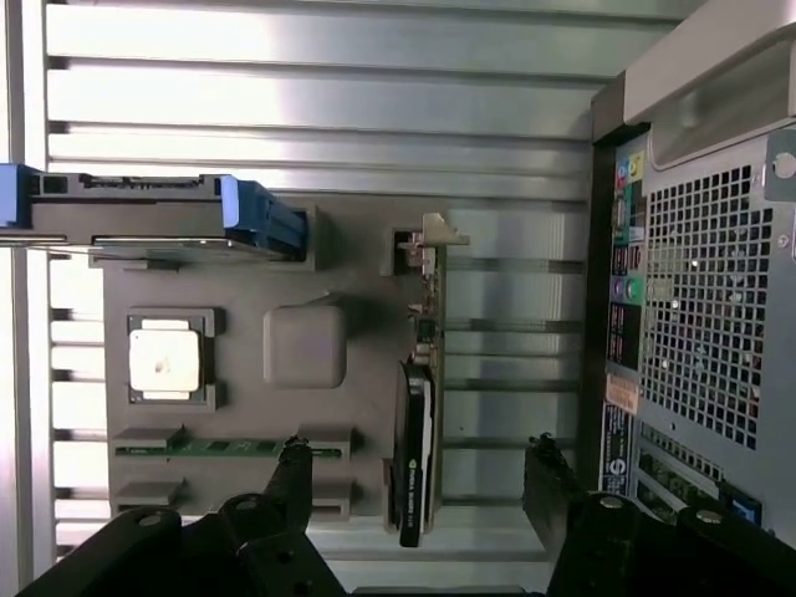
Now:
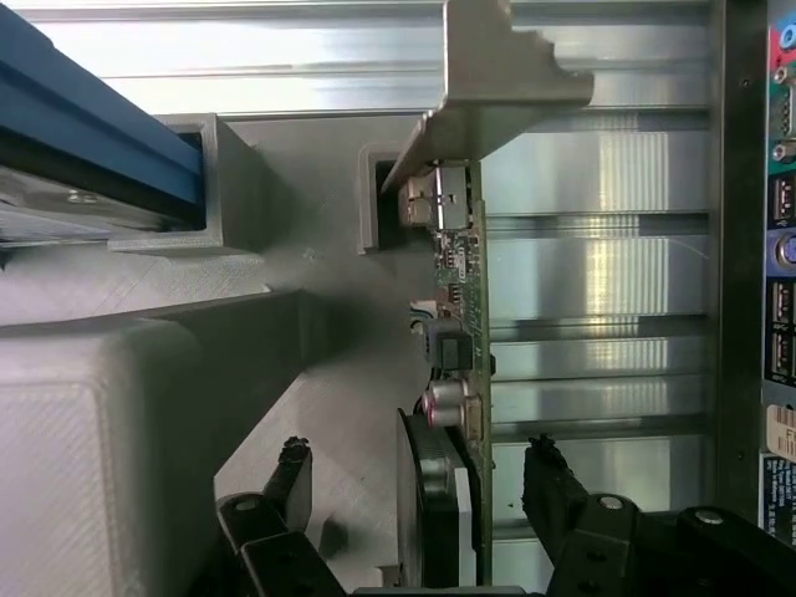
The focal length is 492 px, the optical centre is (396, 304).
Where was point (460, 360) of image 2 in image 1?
[430, 332]
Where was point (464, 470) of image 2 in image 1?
[428, 383]
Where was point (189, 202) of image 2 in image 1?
[298, 247]
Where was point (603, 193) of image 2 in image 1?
[525, 247]
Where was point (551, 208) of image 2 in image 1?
[494, 254]
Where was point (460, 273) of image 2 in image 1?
[431, 292]
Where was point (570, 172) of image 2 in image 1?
[506, 234]
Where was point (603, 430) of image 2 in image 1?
[519, 386]
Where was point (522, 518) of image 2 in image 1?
[468, 436]
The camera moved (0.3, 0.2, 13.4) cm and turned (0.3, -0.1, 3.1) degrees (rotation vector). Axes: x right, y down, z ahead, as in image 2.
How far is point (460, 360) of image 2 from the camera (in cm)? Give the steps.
Same point in image 1: (430, 332)
Lens distortion: small
Without the rotation = (430, 332) rotated by (-0.3, 0.1, -3.1) degrees = (432, 333)
Disparity in x = 432 - 460 = -28 px
Pixels from centre = 432 - 396 = 36 px
Depth = (focal length × move right - pixels from centre × move ahead) / disparity = (492 × 0.3 - 36 × 13.4) / (-28) = (147.6 - 482.4) / (-28) = -334.8 / (-28) = 12.0 cm
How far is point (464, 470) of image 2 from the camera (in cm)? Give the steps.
Same point in image 1: (428, 383)
Lens distortion: small
Without the rotation = (428, 383) rotated by (-0.3, 0.1, -3.1) degrees = (433, 384)
Disparity in y = 384 - 470 = -86 px
Pixels from centre = 384 - 304 = 80 px
Depth = (focal length × move down - pixels from centre × move ahead) / disparity = (492 × 0.2 - 80 × 13.4) / (-86) = (98.4 - 1072) / (-86) = -973.6 / (-86) = 11.3 cm
